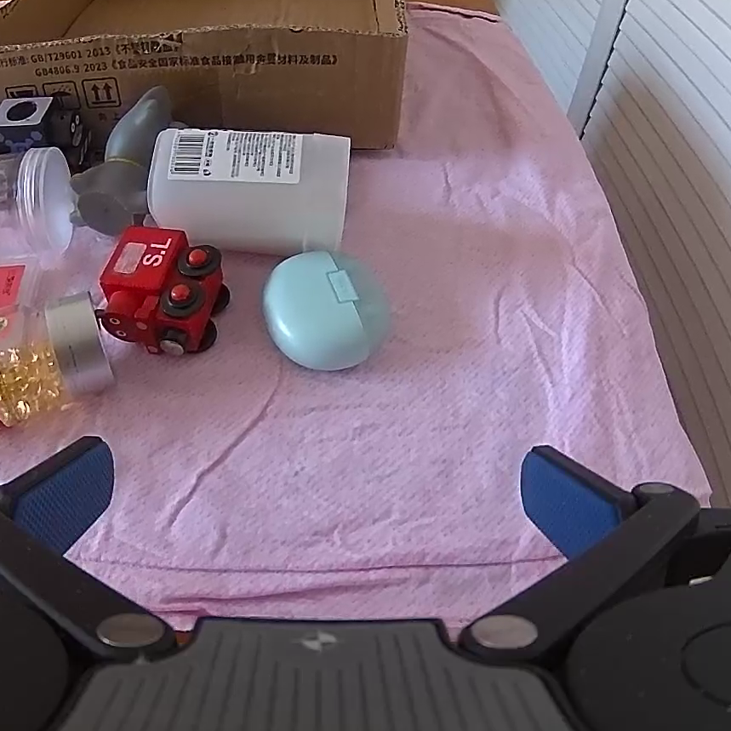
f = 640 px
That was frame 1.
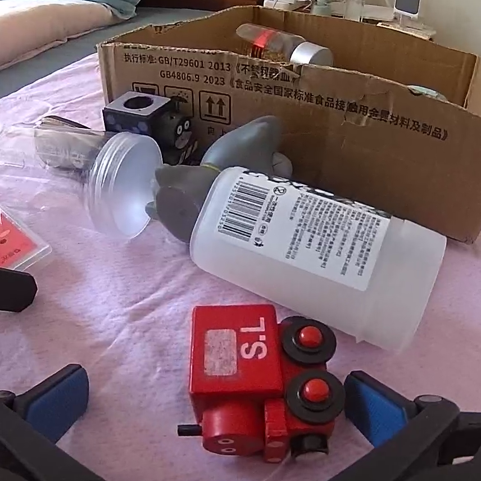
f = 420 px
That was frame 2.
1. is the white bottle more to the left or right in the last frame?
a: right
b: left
a: right
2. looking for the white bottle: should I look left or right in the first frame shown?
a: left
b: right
a: left
